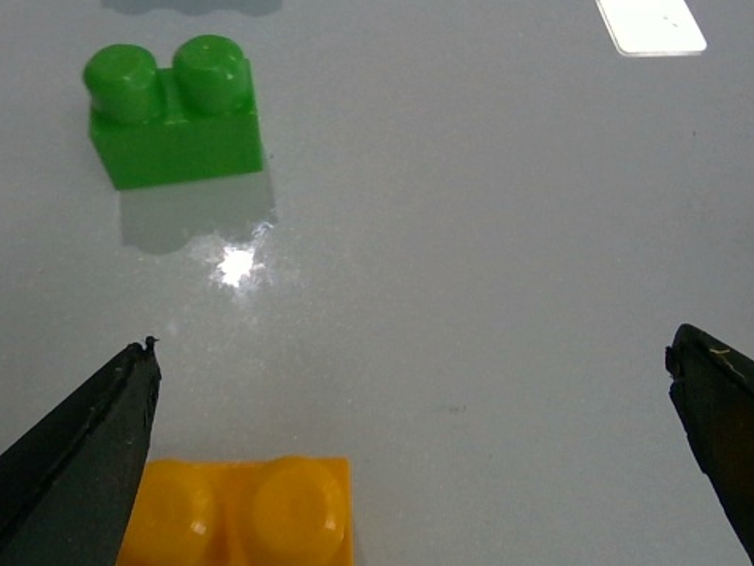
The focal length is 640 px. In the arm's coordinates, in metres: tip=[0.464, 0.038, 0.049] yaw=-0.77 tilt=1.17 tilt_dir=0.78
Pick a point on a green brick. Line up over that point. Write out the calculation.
Green brick: pixel (178, 122)
Going straight down, the gripper lands at: (348, 469)
Offset right in the picture ≈ -0.065 m
Offset up in the picture ≈ 0.122 m
Picture right, in the arm's axes = (cos(yaw), sin(yaw)) = (cos(-0.77), sin(-0.77)) = (0.718, -0.696)
Picture up, in the arm's axes = (-sin(yaw), cos(yaw)) = (0.696, 0.718)
Move = offset right × picture right + offset up × picture up = -0.065 × (0.718, -0.696) + 0.122 × (0.696, 0.718) = (0.038, 0.133) m
Target = tip + move = (0.464, 0.038) + (0.038, 0.133) = (0.502, 0.171) m
Length of the move = √(0.038² + 0.133²) = 0.138 m
Lined up to begin with (within 0.02 m)? 0.138 ≥ 0.02, so no
